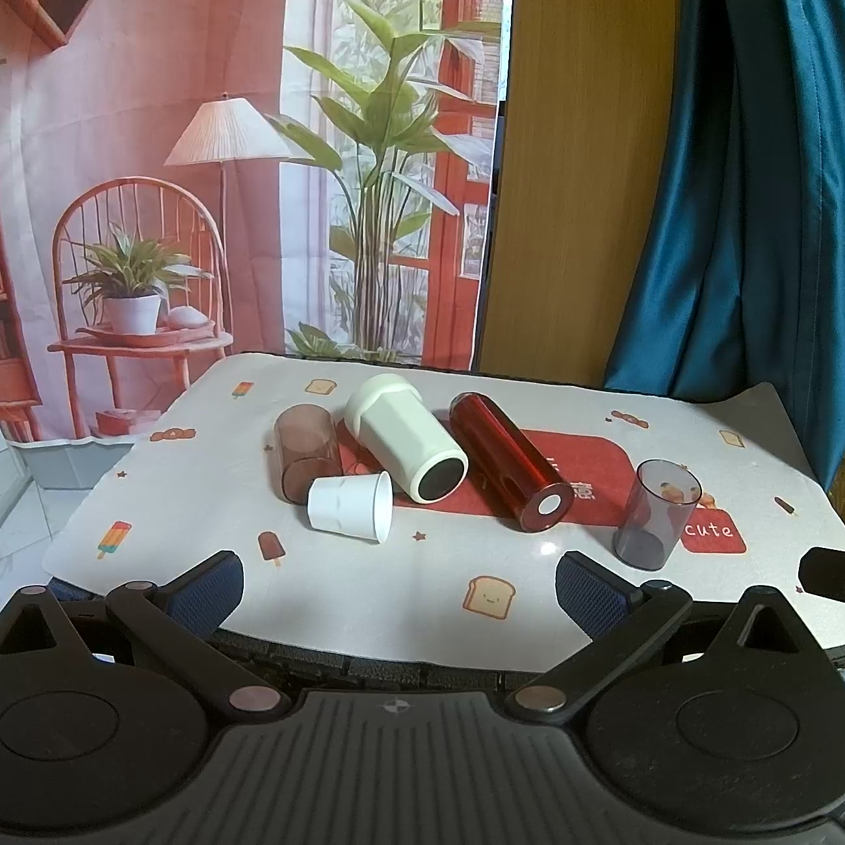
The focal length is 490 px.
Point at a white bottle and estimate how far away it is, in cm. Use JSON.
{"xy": [403, 442], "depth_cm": 47.8}
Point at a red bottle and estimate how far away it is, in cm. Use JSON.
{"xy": [507, 468], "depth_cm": 48.7}
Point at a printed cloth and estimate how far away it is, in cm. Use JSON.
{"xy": [342, 585], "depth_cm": 40.3}
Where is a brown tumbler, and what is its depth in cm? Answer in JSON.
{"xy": [306, 459], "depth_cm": 46.0}
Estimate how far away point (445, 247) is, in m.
0.86
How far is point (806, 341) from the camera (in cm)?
49.0
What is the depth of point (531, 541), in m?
0.46
